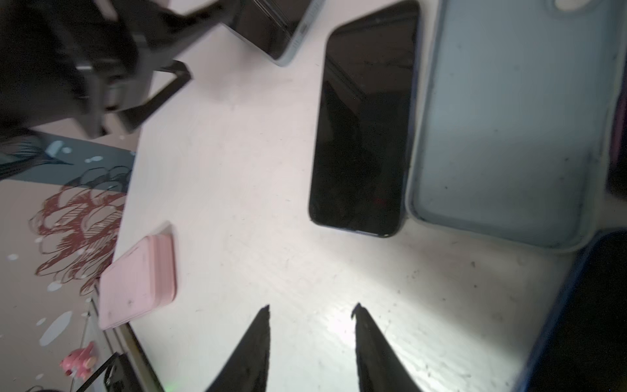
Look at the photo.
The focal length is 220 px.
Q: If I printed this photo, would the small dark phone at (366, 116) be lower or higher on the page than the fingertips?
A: Higher
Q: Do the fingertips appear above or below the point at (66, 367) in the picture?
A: Above
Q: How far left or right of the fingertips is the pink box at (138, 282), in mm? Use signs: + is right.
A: -227
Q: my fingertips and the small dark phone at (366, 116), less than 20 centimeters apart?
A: Yep
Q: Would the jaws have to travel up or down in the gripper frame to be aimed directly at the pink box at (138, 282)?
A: down
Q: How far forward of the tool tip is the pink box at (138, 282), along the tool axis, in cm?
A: 14.4
